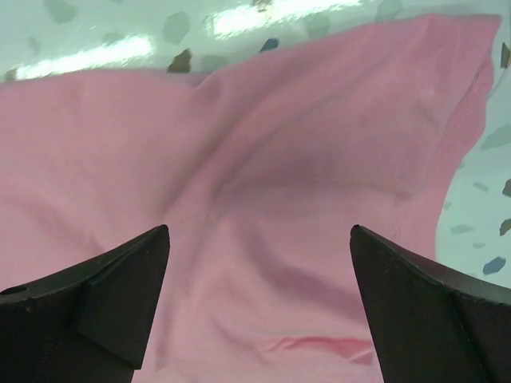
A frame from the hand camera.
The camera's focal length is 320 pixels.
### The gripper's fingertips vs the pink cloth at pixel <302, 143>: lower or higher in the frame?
lower

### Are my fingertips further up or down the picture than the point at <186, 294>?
up

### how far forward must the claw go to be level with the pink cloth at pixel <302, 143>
about 56 millimeters

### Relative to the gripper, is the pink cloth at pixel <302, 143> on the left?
no

